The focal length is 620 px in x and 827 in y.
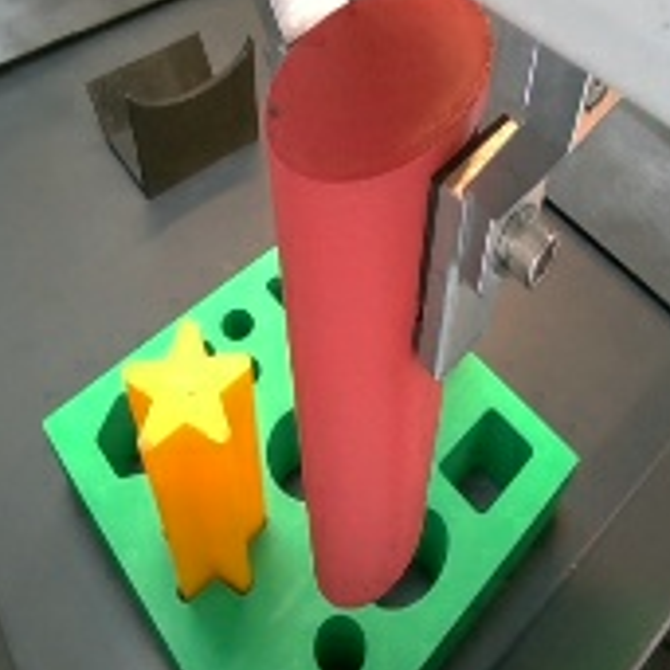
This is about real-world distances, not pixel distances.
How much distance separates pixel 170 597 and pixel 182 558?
3.1 centimetres

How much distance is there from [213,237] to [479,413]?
10.44 inches

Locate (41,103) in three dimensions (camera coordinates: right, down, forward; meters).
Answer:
(-0.292, -0.172, 0.625)

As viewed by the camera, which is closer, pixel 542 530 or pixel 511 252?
pixel 511 252

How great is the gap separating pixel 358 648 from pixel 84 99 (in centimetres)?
50.8

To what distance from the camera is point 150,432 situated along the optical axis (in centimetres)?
24.4

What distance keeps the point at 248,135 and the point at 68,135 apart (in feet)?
0.57

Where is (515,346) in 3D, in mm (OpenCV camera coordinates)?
(140, 7, 473)

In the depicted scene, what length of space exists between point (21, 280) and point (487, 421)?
1.229ft

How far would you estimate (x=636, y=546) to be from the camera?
0.31m

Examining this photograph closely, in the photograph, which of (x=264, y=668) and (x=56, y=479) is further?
(x=56, y=479)

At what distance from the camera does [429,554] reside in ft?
1.20

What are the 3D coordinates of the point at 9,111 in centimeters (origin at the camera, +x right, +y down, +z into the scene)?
(-31.9, -16.4, 61.7)

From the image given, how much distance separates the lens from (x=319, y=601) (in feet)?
1.03

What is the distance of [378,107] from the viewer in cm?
12.2

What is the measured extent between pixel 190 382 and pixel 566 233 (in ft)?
1.30

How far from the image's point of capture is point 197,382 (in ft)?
0.84

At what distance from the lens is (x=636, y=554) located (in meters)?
0.30

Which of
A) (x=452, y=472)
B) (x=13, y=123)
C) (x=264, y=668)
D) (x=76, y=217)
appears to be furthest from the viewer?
(x=13, y=123)

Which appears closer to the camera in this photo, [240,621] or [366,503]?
[366,503]

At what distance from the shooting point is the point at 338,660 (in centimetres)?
33.8

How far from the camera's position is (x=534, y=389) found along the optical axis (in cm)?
45.1

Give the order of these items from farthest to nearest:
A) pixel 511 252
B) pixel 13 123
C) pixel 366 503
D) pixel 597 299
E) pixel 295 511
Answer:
pixel 13 123 > pixel 597 299 > pixel 295 511 > pixel 366 503 > pixel 511 252
